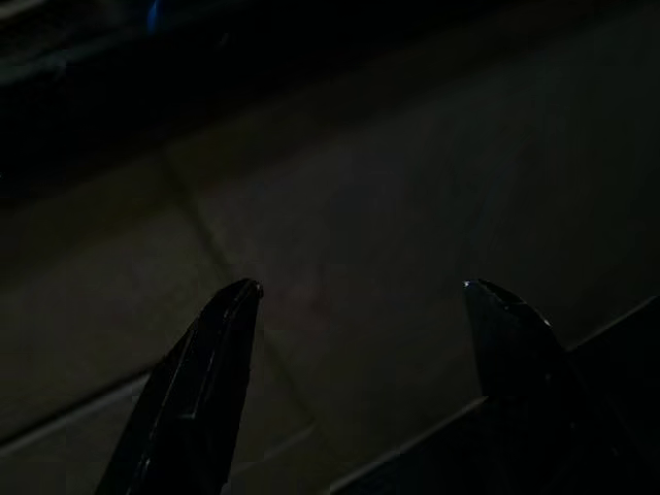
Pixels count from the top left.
Q1. If you measured straight from the spot at pixel (560, 151) to the spot at pixel (51, 408) with a ruler, what would you get?
[1] 1484 millimetres [2] 886 millimetres [3] 315 millimetres [4] 528 millimetres
A1. [4]

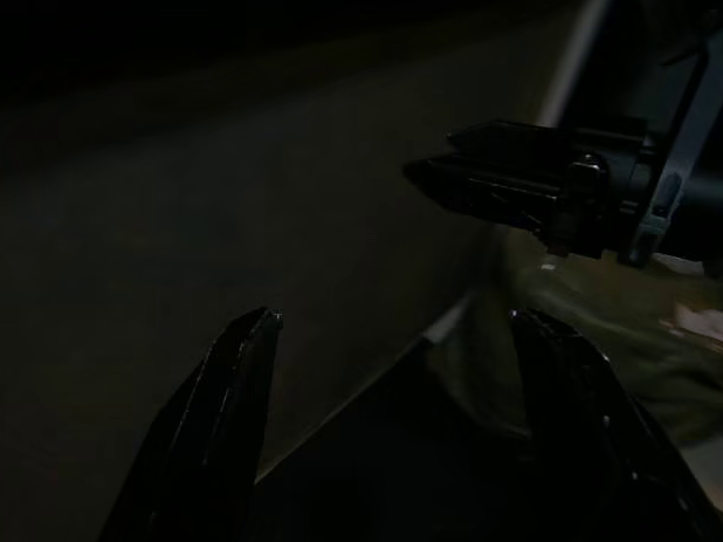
Q2. If you measured straight from the spot at pixel (435, 341) to the spot at pixel (211, 162) with a ruler, what would you get?
[1] 1278 millimetres [2] 762 millimetres [3] 271 millimetres [4] 454 millimetres
A2. [2]

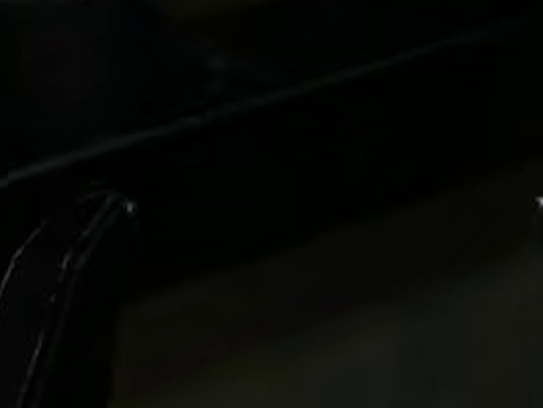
Q3. If you measured straight from the spot at pixel (400, 234) to the spot at pixel (257, 60) with a ruler, what would you get?
[1] 49 millimetres [2] 85 millimetres
A3. [2]

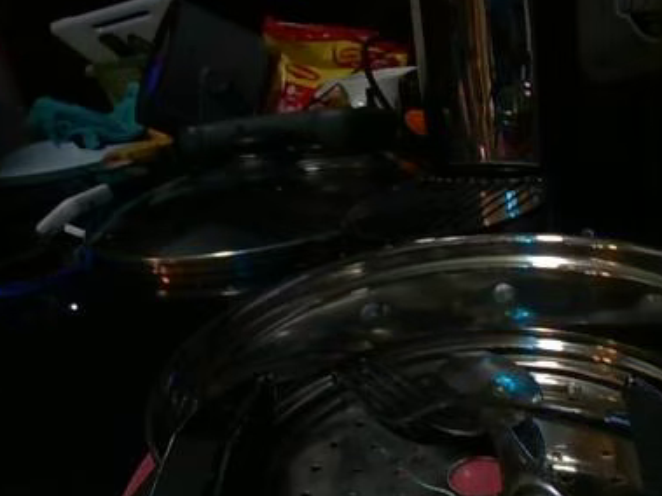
Q4. If you measured straight from the spot at pixel (224, 95) to the spot at pixel (474, 135) with a ruler, what would you get?
[1] 2140 millimetres [2] 675 millimetres [3] 1201 millimetres [4] 379 millimetres
A4. [4]

